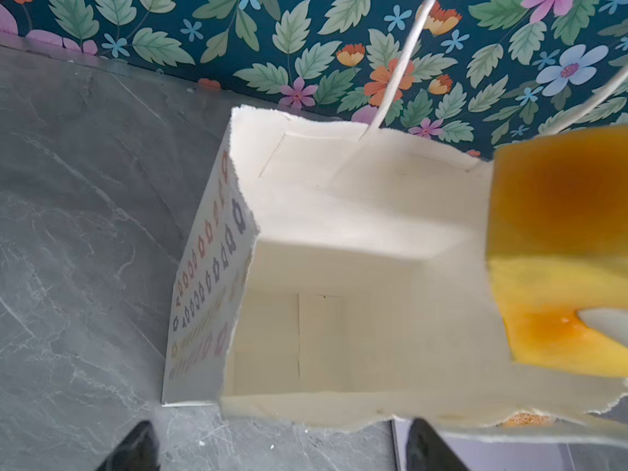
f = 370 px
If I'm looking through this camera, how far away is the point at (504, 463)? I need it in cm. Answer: About 47 centimetres
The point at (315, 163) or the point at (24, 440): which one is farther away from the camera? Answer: The point at (24, 440)
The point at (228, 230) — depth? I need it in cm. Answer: About 16 centimetres
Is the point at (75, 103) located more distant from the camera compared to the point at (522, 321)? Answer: Yes
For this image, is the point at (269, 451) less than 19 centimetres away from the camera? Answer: No
